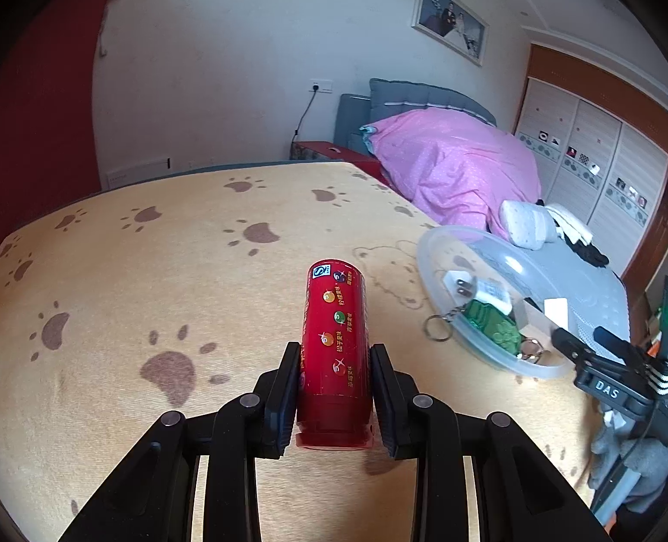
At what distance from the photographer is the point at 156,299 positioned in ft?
0.629

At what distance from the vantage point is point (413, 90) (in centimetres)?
152.2

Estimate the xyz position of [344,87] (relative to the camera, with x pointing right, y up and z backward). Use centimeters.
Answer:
(7.0, 125.8, -150.8)

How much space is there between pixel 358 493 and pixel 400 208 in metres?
0.388

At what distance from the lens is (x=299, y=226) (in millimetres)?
314

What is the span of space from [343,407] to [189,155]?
5.429ft

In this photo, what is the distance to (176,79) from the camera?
0.968 m

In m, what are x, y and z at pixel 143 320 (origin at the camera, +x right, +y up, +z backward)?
(-0.155, -0.038, -0.173)

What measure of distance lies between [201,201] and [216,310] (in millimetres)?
202

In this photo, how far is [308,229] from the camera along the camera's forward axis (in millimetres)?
312

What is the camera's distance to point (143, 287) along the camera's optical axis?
0.197 meters

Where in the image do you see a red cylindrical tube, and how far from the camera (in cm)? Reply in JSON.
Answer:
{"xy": [335, 343], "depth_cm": 10.4}

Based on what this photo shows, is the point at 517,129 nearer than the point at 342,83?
No

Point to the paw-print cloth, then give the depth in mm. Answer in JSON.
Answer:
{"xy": [170, 269], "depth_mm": 221}

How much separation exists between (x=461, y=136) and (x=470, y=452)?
1.537 m

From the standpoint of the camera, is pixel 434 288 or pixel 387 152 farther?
pixel 387 152

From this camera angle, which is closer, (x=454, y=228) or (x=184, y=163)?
(x=454, y=228)

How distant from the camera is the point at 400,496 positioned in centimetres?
11.2

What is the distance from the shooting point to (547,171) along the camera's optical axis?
252.6cm
